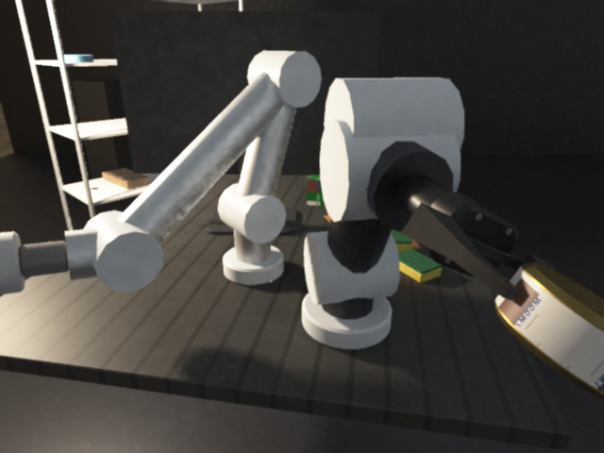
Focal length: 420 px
How far does the sponge near 418,265 lie from the point of view of this shot?

Looking through the camera, the sponge near 418,265 is about 823 mm away.

For this image, determine the depth of pixel 32,291.

From the look of it, pixel 32,291 is 775 mm from the camera.

Next, the distance between pixel 58,260 and the sponge near 418,265.

Between pixel 58,260 and the sponge near 418,265, the distance is 610 mm.

Pixel 561,276 — depth?

The photo places pixel 561,276 at a depth of 261 mm.

farther from camera: pixel 327,61 or pixel 58,260?

Of pixel 327,61 and pixel 58,260, the one with the larger depth is pixel 327,61.

Which is the more faraway one, pixel 307,25 or pixel 270,134?

Measured from the camera, the farther of pixel 307,25 and pixel 270,134 is pixel 307,25.

From the camera, how far is pixel 430,107?

The camera sees pixel 430,107 at a depth of 424 mm.

